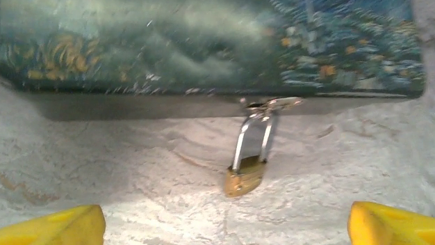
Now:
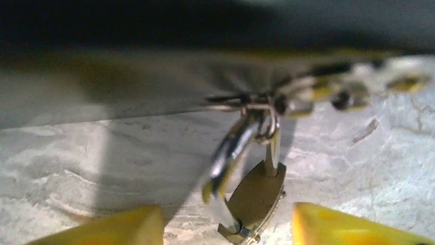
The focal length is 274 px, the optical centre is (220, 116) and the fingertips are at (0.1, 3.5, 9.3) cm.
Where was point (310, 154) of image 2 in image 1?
[292, 141]
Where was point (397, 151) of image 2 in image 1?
[347, 145]
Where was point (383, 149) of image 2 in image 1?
[337, 143]
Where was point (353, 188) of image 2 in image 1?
[318, 163]
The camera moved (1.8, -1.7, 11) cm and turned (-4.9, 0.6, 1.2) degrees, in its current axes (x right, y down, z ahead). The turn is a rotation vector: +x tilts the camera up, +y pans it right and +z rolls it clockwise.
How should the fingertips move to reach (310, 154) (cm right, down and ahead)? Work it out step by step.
Match in image 1: (292, 141)
Lens distortion: small
Corrected for the turn = (292, 141) rotated by (4.9, -0.6, -1.2) degrees = (289, 116)
Disparity in y = 116 - 154 = -38 px
Pixels from centre = 116 - 116 = 0 px
Depth = (focal length × move down - pixels from centre × move ahead) / disparity = (274 × (-1.7) - 0 × 11) / (-38) = (-465.8 - 0) / (-38) = -465.8 / (-38) = 12.3 cm
Right of the camera = (x - centre x) × depth / focal length = (310 - 220) × 12.3 / 274 = 4.0 cm
Down from the camera = (y - centre y) × depth / focal length = (154 - 116) × 12.3 / 274 = 1.7 cm
Offset = (right, down, depth) - fingertips = (4.0, 1.7, 12.3) - (0.1, 3.5, 9.3) = (3.9, -1.8, 3.0) cm
Between the fingers? no
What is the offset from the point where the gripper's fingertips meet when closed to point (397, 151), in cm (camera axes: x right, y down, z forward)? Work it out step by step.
Match in image 1: (347, 145)
Lens distortion: small
Corrected for the turn = (347, 145) rotated by (4.9, -0.6, -1.2) degrees = (343, 119)
Disparity in x = 343 - 397 = -54 px
Pixels from centre = 343 - 220 = 123 px
Depth = (focal length × move right - pixels from centre × move ahead) / disparity = (274 × 1.8 - 123 × 11) / (-54) = (493.2 - 1353) / (-54) = -859.8 / (-54) = 15.9 cm
Right of the camera = (x - centre x) × depth / focal length = (397 - 220) × 15.9 / 274 = 10.3 cm
Down from the camera = (y - centre y) × depth / focal length = (151 - 116) × 15.9 / 274 = 2.0 cm
Offset = (right, down, depth) - fingertips = (10.3, 2.0, 15.9) - (0.1, 3.5, 9.3) = (10.2, -1.5, 6.6) cm
Between the fingers? no
